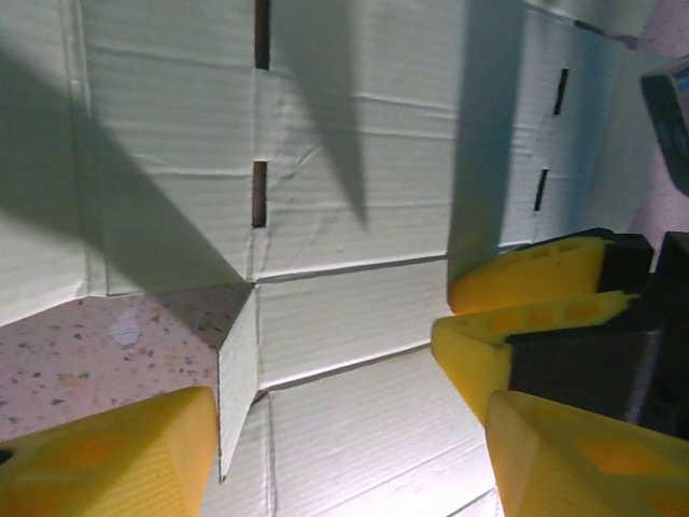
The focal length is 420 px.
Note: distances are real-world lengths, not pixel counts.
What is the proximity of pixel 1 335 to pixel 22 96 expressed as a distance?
5.7 cm

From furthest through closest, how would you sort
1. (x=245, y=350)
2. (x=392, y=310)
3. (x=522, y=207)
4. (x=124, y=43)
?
(x=522, y=207)
(x=392, y=310)
(x=245, y=350)
(x=124, y=43)

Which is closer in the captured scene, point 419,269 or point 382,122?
point 382,122

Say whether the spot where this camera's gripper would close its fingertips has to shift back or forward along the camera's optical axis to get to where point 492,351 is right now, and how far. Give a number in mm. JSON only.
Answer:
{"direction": "forward", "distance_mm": 31}

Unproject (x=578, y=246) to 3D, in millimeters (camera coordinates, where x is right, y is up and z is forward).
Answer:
(95, 5, 168)

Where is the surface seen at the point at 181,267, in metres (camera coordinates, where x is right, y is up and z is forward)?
(-0.047, -0.003, 0.121)

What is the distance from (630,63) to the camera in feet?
0.749

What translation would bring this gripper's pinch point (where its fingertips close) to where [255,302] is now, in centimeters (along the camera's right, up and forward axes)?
(-3.0, 2.0, 4.3)

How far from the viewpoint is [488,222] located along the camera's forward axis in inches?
7.51

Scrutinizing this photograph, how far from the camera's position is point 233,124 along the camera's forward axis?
0.120m

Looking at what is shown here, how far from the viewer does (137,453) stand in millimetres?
63

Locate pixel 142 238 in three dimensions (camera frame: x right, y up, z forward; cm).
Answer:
(-5.5, 0.5, 11.4)

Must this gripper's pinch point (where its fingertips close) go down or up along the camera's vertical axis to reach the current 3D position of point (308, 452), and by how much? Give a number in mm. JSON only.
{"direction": "down", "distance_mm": 41}

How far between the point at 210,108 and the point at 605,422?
0.117 metres

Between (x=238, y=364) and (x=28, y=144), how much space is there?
0.256 feet

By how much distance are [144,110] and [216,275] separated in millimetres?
49

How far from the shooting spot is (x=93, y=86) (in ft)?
0.329

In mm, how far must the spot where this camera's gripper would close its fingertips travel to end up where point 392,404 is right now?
96

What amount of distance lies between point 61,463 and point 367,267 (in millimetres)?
112

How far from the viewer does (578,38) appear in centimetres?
19.9

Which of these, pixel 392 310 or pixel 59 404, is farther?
pixel 392 310

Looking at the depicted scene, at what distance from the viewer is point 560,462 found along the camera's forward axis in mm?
61

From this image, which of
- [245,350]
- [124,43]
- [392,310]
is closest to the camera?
[124,43]

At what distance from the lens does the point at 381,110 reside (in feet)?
0.481

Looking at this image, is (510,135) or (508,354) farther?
(510,135)

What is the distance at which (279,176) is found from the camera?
13.1 centimetres

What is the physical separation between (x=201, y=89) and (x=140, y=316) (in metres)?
0.065
